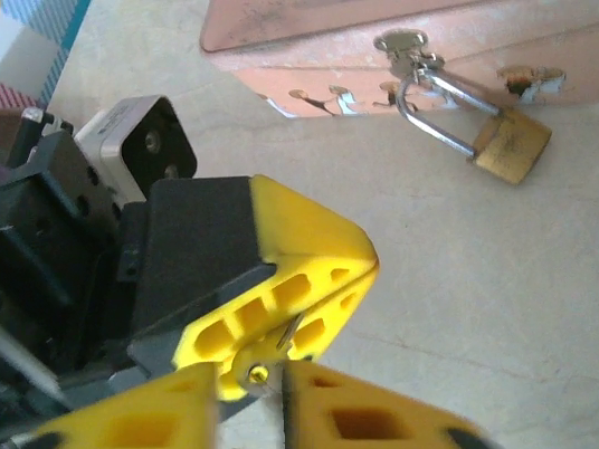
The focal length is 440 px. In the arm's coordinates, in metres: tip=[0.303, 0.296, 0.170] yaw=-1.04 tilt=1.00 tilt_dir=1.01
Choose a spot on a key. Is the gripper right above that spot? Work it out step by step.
Key: pixel (286, 334)
Spot straight below the gripper: (443, 390)
Gap right in the picture ≈ -0.004 m
Gap up in the picture ≈ 0.013 m
Picture right, in the arm's axes = (cos(yaw), sin(yaw)) = (cos(-1.04), sin(-1.04)) = (0.506, -0.862)
Picture up, in the arm's axes = (-sin(yaw), cos(yaw)) = (0.862, 0.506)
Move = gap right * picture right + gap up * picture up = -0.004 * (0.506, -0.862) + 0.013 * (0.862, 0.506) = (0.009, 0.010) m
Target = tip + move = (0.303, 0.296) + (0.009, 0.010) = (0.312, 0.306) m
Distance to move = sqrt(0.009^2 + 0.010^2) = 0.013 m
Lined up (within 0.02 m)? 0.013 < 0.02, so yes
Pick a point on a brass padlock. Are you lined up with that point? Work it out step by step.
Brass padlock: pixel (510, 147)
Spot straight below the gripper: (443, 390)
Gap right in the picture ≈ 0.052 m
Gap up in the picture ≈ 0.103 m
Picture right, in the arm's axes = (cos(yaw), sin(yaw)) = (cos(-1.04), sin(-1.04)) = (0.506, -0.862)
Picture up, in the arm's axes = (-sin(yaw), cos(yaw)) = (0.862, 0.506)
Move = gap right * picture right + gap up * picture up = 0.052 * (0.506, -0.862) + 0.103 * (0.862, 0.506) = (0.115, 0.007) m
Target = tip + move = (0.303, 0.296) + (0.115, 0.007) = (0.418, 0.303) m
Distance to move = sqrt(0.115^2 + 0.007^2) = 0.115 m
Lined up (within 0.02 m)? 0.115 >= 0.02, so no
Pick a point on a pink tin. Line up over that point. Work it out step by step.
Pink tin: pixel (361, 18)
Spot straight below the gripper: (443, 390)
Gap right in the picture ≈ 0.015 m (measured in the arm's xy plane; from this camera angle, the point appears left of the landing spot)
Gap up in the picture ≈ 0.150 m
Picture right, in the arm's axes = (cos(yaw), sin(yaw)) = (cos(-1.04), sin(-1.04)) = (0.506, -0.862)
Picture up, in the arm's axes = (-sin(yaw), cos(yaw)) = (0.862, 0.506)
Move = gap right * picture right + gap up * picture up = 0.015 * (0.506, -0.862) + 0.150 * (0.862, 0.506) = (0.137, 0.063) m
Target = tip + move = (0.303, 0.296) + (0.137, 0.063) = (0.440, 0.359) m
Distance to move = sqrt(0.137^2 + 0.063^2) = 0.151 m
Lined up before moving (within 0.02 m)? 0.151 >= 0.02, so no
